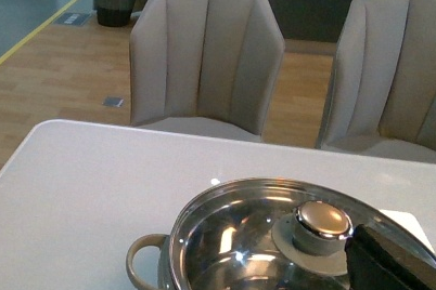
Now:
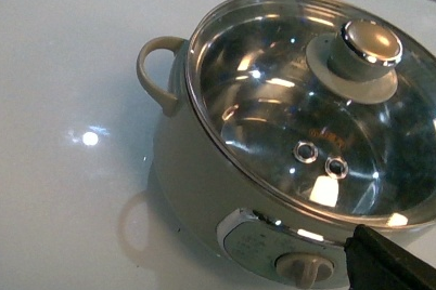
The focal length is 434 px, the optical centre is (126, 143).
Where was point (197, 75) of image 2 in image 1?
[181, 268]
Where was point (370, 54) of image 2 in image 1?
[325, 232]
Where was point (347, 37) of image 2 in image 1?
[301, 218]
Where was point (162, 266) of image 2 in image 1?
out of view
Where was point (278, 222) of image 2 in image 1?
out of view
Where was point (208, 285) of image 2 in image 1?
out of view
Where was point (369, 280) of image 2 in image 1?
on the gripper
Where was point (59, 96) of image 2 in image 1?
out of view
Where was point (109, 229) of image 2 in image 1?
out of view
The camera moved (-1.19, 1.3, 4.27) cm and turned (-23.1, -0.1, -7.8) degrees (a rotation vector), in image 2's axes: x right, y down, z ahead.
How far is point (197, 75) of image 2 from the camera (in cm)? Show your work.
Match in image 1: (181, 268)
Lens distortion: small
Corrected for the turn = (181, 268) rotated by (23.1, 0.1, 7.8) degrees = (175, 96)
Disparity in x = 175 - 197 = -22 px
Pixels from centre = 175 - 126 = 49 px
Depth = (focal length × move right - pixels from centre × move ahead) / disparity = (434 × (-1.19) - 49 × 4.27) / (-22) = (-516.46 - 209.23) / (-22) = -725.69 / (-22) = 33.0 cm
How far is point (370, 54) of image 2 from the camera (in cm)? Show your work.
Match in image 1: (325, 232)
Lens distortion: small
Corrected for the turn = (325, 232) rotated by (23.1, 0.1, 7.8) degrees = (322, 81)
Disparity in x = 322 - 370 = -48 px
Pixels from centre = 322 - 126 = 196 px
Depth = (focal length × move right - pixels from centre × move ahead) / disparity = (434 × (-1.19) - 196 × 4.27) / (-48) = (-516.46 - 836.92) / (-48) = -1353.38 / (-48) = 28.2 cm
